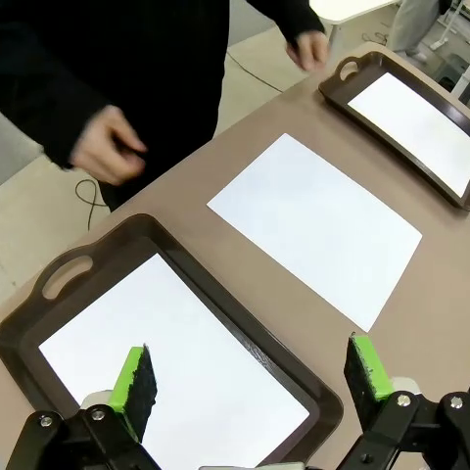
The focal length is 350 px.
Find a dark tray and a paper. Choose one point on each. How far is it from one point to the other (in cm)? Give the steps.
Dark tray: pixel (339, 90), depth ≈ 67.4 cm
Paper: pixel (323, 227), depth ≈ 53.4 cm
Offset across the image ≈ 30.7 cm
Depth offset = 67.4 − 53.4 = 14.0 cm
Distance = √(offset across the image² + depth offset²) = √(30.7² + 14.0²) = 33.7 cm
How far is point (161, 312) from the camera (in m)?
0.450
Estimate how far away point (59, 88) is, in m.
0.361
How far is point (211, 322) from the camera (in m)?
0.451
